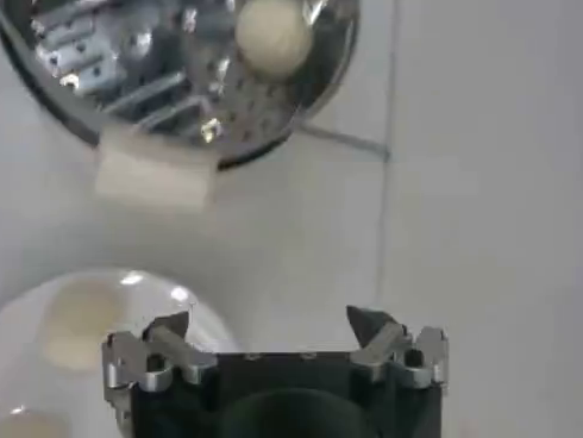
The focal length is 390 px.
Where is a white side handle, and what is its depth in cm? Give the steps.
Position in the image: (156, 180)
Edges: (97, 155), (212, 188)
Span in the image = √((212 - 97)² + (188 - 155)²) = 120 px
Physical span ≈ 8.3 cm
Distance from the camera = focal length · physical span / span in the image = 390 · 8.3 / 120 = 27.0 cm
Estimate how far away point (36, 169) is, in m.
0.433
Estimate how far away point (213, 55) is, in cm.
36.2
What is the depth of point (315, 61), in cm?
35.5
